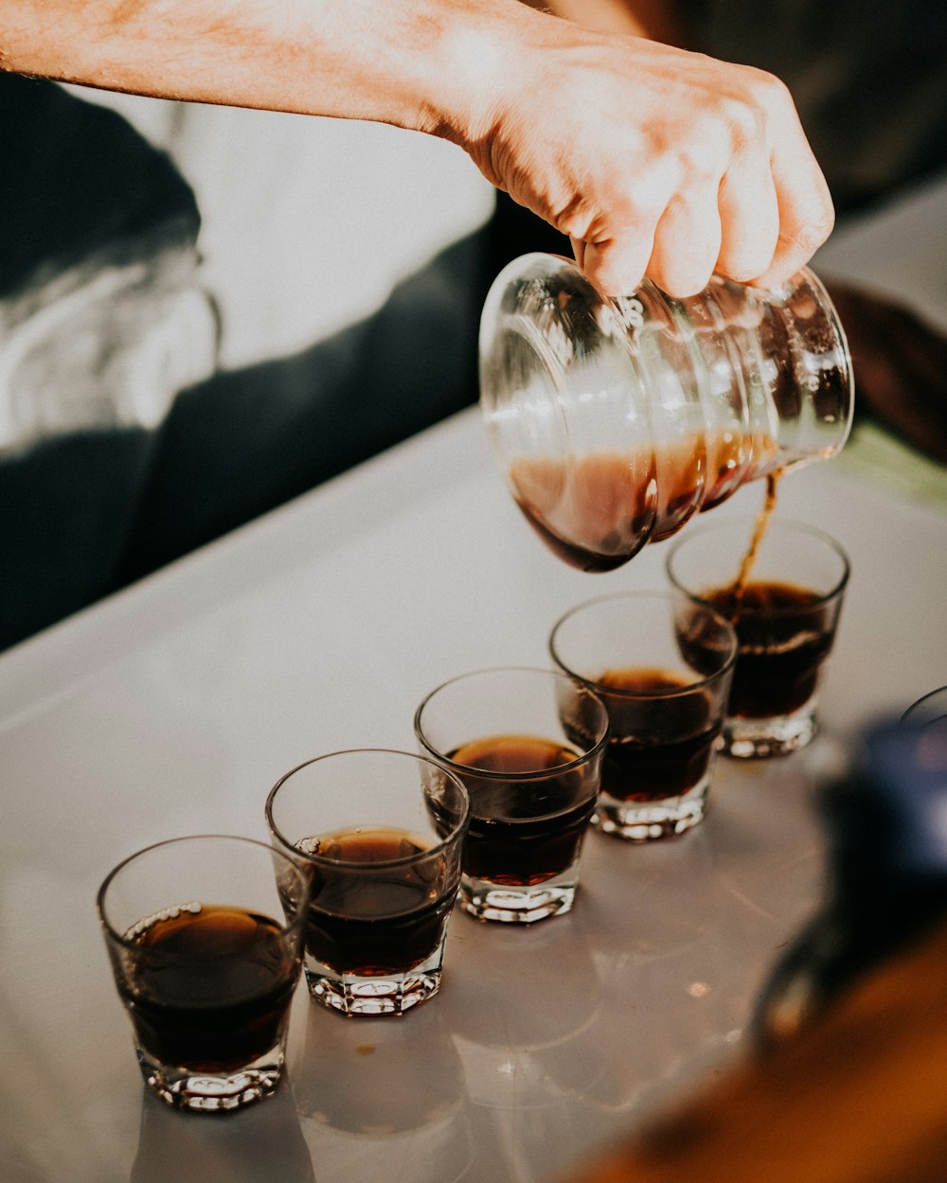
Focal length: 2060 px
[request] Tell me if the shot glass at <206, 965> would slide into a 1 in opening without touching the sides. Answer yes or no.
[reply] No
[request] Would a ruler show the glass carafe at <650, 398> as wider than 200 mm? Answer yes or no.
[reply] No
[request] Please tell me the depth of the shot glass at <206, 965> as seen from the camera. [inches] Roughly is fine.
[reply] 24 in
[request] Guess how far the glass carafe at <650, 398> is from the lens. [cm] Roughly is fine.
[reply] 67 cm
